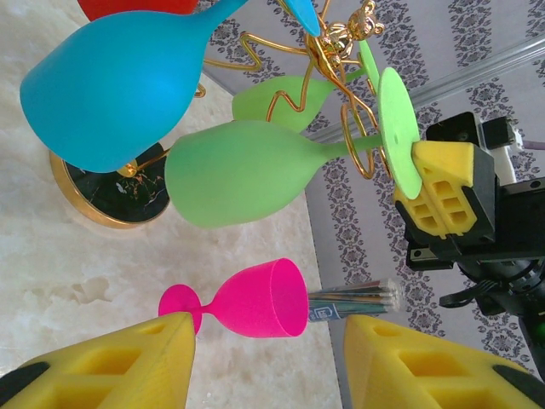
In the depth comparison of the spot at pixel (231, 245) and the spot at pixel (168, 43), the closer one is the spot at pixel (168, 43).
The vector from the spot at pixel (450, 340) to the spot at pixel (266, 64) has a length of 714 millimetres.
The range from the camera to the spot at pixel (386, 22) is 650 millimetres.
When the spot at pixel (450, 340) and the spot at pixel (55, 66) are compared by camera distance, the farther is the spot at pixel (450, 340).
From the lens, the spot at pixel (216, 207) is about 248 millimetres away.
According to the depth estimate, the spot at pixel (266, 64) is 713 millimetres from the camera.
